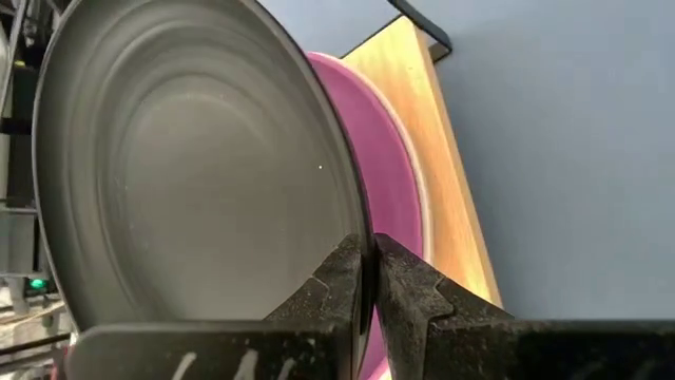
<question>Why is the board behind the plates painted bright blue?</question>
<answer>It isn't blue; it's a light wood colour.</answer>
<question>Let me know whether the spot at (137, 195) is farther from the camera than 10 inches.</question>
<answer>No</answer>
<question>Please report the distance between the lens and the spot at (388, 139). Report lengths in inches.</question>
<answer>5.8 inches</answer>
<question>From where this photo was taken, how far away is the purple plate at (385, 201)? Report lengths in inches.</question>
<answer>5.9 inches</answer>
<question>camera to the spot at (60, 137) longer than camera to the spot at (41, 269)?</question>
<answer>No</answer>
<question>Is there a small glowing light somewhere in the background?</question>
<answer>Yes, a small green light is glowing at the left side.</answer>
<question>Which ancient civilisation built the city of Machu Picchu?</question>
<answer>The Inca built Machu Picchu in the Andes of Peru.</answer>
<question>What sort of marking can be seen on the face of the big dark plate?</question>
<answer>It has faint circular rings running around its face.</answer>
